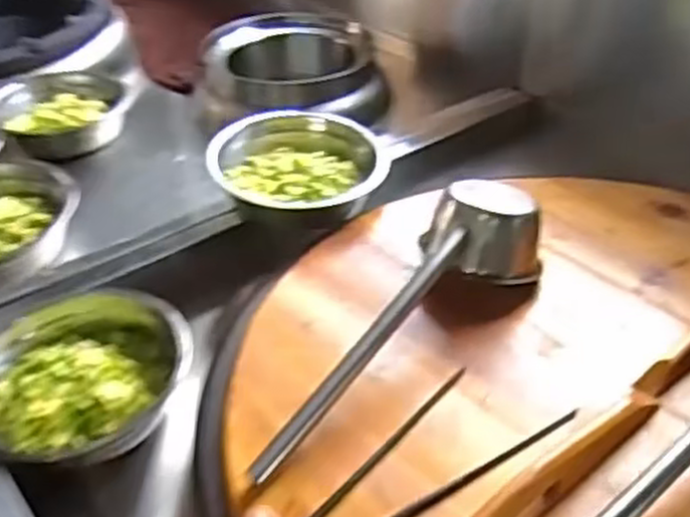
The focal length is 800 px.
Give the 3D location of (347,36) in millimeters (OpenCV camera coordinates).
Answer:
(4, -390, 1393)

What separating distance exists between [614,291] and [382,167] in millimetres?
326

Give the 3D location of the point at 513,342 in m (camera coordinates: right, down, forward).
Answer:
(0.175, 0.088, 0.845)

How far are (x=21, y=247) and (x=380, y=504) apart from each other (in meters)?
0.62

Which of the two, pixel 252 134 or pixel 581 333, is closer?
pixel 581 333

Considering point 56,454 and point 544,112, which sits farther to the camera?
point 544,112

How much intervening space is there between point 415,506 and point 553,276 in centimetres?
35.3

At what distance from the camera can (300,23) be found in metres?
1.41

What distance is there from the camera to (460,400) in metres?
0.77

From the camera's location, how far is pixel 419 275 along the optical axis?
822 mm

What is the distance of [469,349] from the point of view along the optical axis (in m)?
0.85

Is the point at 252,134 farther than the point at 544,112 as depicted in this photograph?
No

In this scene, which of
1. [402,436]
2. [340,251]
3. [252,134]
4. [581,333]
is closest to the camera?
[402,436]

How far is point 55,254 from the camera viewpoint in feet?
3.50

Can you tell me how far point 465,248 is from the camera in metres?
0.88

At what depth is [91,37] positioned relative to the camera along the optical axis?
145.9 cm

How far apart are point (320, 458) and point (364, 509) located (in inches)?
2.56

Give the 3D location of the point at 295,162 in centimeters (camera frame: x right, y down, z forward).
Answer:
(-6.5, -12.7, 105.0)

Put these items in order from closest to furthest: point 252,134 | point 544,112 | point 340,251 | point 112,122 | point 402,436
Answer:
1. point 402,436
2. point 340,251
3. point 252,134
4. point 112,122
5. point 544,112

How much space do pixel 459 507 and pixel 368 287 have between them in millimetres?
287

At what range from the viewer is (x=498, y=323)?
34.40 inches

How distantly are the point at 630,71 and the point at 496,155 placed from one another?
318mm

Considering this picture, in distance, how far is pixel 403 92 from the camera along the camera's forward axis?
1687 millimetres
